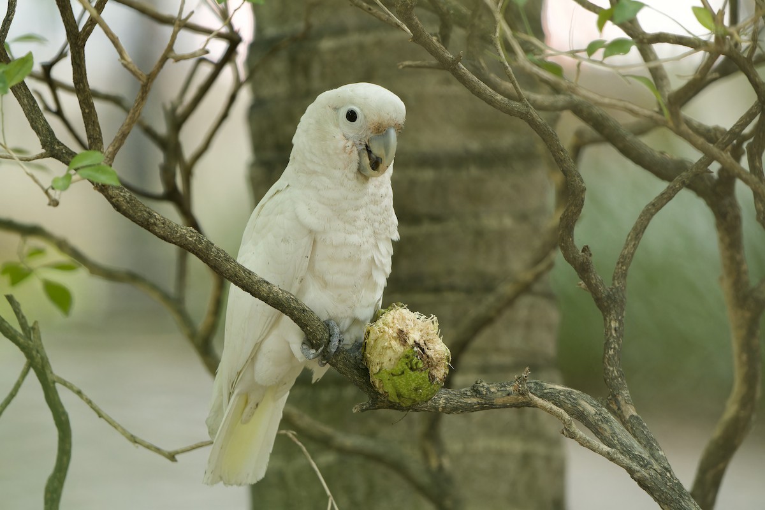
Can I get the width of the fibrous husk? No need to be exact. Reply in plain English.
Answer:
A gripper closing on the fibrous husk needs an opening of about 7cm.
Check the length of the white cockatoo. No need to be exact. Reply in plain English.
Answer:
The actual length of the white cockatoo is close to 34cm.
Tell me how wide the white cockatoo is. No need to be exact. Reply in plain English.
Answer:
The true width of the white cockatoo is 12cm.
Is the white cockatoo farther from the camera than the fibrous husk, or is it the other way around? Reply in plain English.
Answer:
Checking the white cockatoo against the fibrous husk, the farther from the camera turns out to be the white cockatoo.
